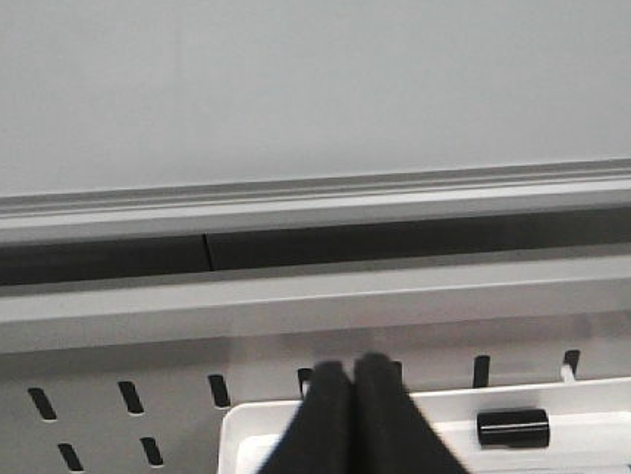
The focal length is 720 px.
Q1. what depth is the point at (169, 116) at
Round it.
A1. about 24 cm

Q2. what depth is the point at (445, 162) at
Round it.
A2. about 25 cm

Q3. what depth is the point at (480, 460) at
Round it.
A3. about 33 cm

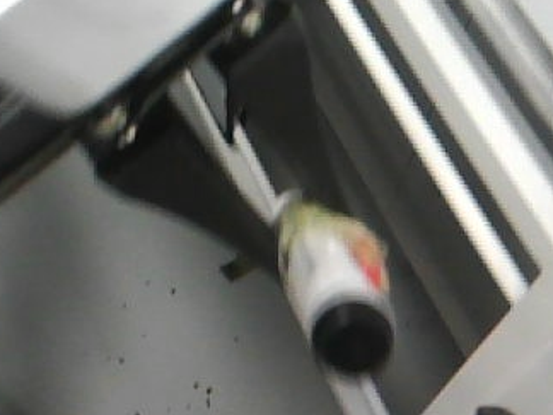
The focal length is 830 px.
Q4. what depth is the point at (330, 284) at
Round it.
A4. about 17 cm

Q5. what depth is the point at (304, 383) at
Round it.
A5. about 108 cm

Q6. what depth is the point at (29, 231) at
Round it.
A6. about 119 cm

